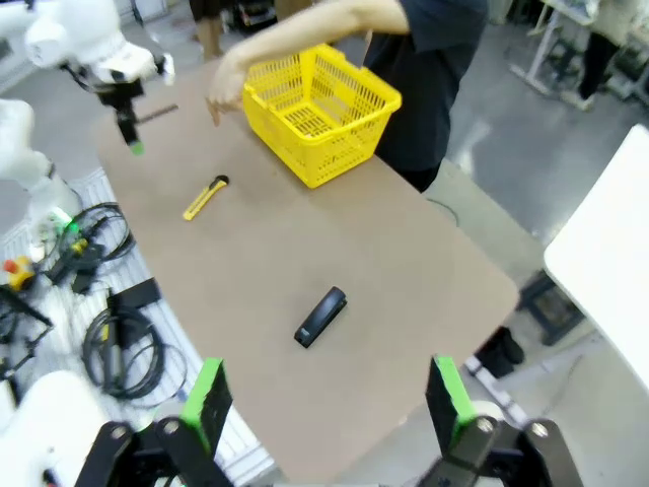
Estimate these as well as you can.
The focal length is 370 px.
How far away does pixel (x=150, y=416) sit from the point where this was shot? 68.6 cm.
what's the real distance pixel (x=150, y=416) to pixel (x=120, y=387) 9.5 cm.
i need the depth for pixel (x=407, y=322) 68.1 cm.
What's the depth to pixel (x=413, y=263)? 74.5 cm.
